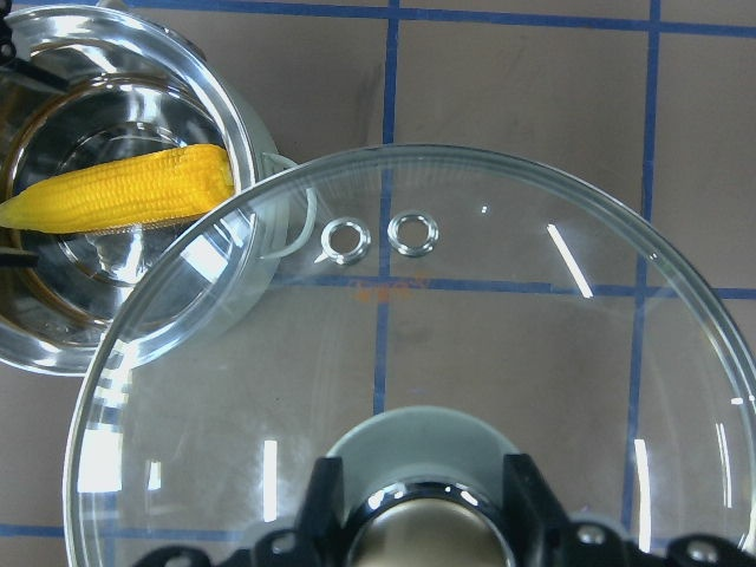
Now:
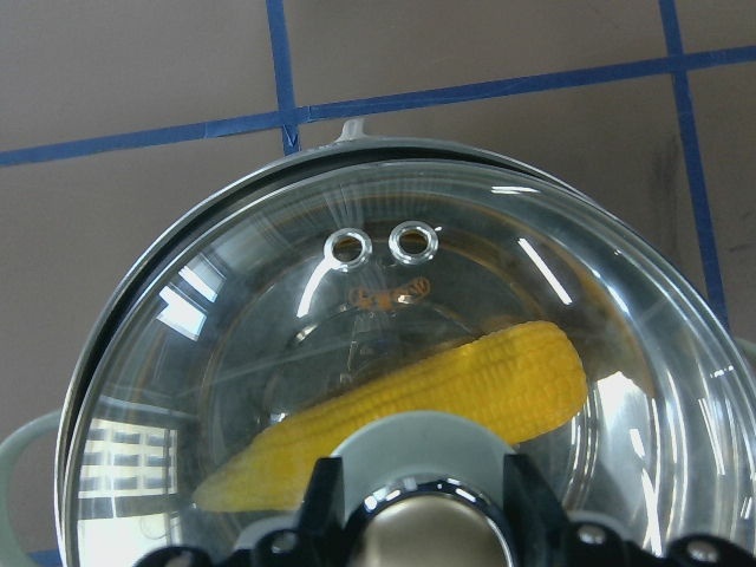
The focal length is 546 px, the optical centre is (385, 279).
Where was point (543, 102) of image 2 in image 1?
[295, 23]
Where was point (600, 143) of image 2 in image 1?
[329, 59]
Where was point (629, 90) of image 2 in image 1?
[356, 26]
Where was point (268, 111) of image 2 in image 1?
out of view
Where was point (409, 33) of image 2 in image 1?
out of view
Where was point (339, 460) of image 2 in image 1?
on the gripper
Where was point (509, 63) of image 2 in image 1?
out of view
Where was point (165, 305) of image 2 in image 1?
out of view
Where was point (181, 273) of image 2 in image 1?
out of view
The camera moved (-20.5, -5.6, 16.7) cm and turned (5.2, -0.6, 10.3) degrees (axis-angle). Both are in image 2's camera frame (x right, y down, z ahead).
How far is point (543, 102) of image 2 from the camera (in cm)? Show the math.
Match in image 1: (295, 23)
Lens distortion: small
Without the rotation = (295, 23) rotated by (-5.2, 0.6, -10.3) degrees = (266, 100)
Shift in x = 266 - 543 = -277 px
Pixels from centre = 266 - 385 = -119 px
Depth = (focal length * move right - pixels from centre * move ahead) / shift = (546 * (-20.5) - (-119) * 16.7) / (-277) = (-11193 - (-1987.3)) / (-277) = -9205.7 / (-277) = 33.2 cm
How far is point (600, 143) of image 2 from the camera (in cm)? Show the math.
Match in image 1: (329, 59)
Lens distortion: small
Without the rotation = (329, 59) rotated by (-5.2, 0.6, -10.3) degrees = (304, 127)
Shift in x = 304 - 600 = -296 px
Pixels from centre = 304 - 385 = -81 px
Depth = (focal length * move right - pixels from centre * move ahead) / shift = (546 * (-20.5) - (-81) * 16.7) / (-296) = (-11193 - (-1352.7)) / (-296) = -9840.3 / (-296) = 33.2 cm
